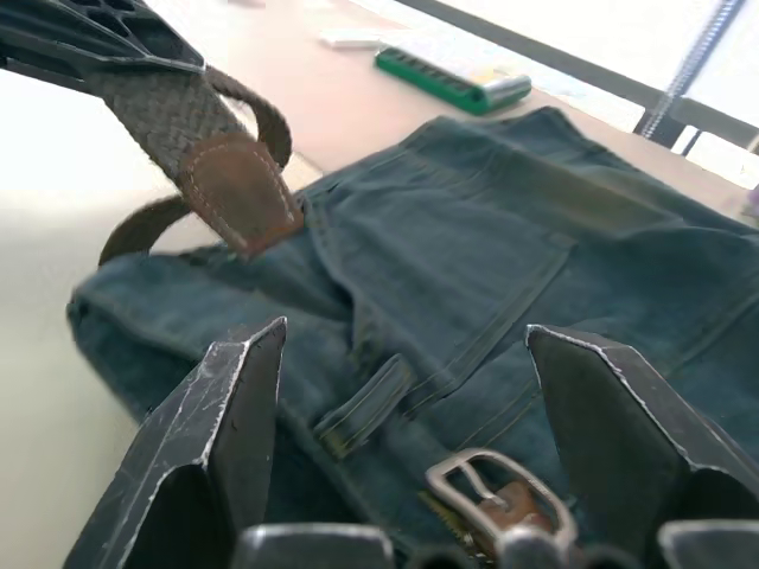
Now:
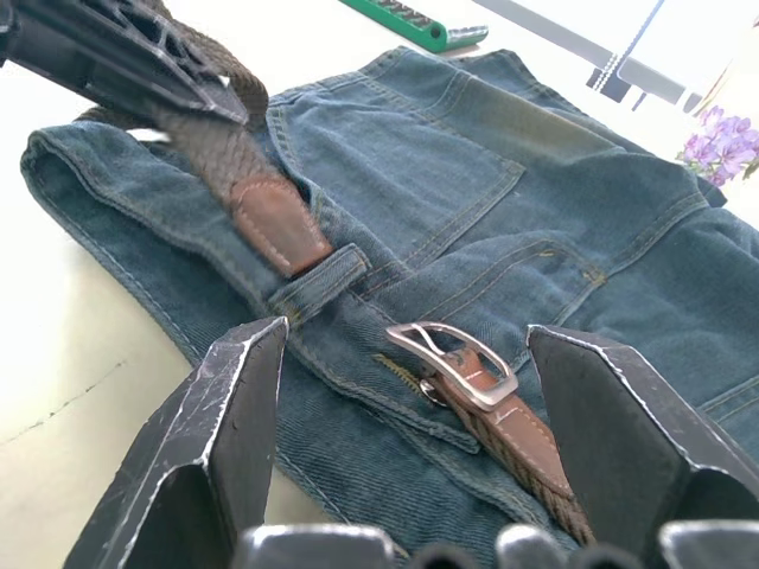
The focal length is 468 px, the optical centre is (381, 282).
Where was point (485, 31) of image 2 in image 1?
[528, 87]
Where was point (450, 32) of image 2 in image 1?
[491, 94]
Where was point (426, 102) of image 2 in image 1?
[467, 173]
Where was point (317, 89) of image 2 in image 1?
[356, 172]
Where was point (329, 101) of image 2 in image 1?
[368, 184]
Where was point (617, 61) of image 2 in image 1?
[669, 100]
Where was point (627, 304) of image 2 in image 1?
[700, 405]
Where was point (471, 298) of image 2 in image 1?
[519, 412]
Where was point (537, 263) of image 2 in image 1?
hidden
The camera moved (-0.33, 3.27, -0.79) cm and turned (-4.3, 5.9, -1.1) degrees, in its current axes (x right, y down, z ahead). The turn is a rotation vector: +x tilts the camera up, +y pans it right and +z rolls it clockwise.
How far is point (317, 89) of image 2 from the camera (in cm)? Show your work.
In image 1: (356, 172)
Lens distortion: small
Without the rotation = (356, 172) rotated by (4.3, -5.9, 1.1) degrees = (309, 132)
Parallax in y = 132 - 89 = 43 px
Pixels from centre = 132 - 282 = -150 px
Depth = (focal length * move down - pixels from centre * move ahead) / parallax = (468 * 3.27 - (-150) * (-0.79)) / 43 = (1530.36 - 118.5) / 43 = 1411.86 / 43 = 32.8 cm
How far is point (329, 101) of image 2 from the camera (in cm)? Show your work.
In image 1: (368, 184)
Lens distortion: small
Without the rotation = (368, 184) rotated by (4.3, -5.9, 1.1) degrees = (321, 145)
Parallax in y = 145 - 101 = 44 px
Pixels from centre = 145 - 282 = -137 px
Depth = (focal length * move down - pixels from centre * move ahead) / parallax = (468 * 3.27 - (-137) * (-0.79)) / 44 = (1530.36 - 108.23) / 44 = 1422.13 / 44 = 32.3 cm
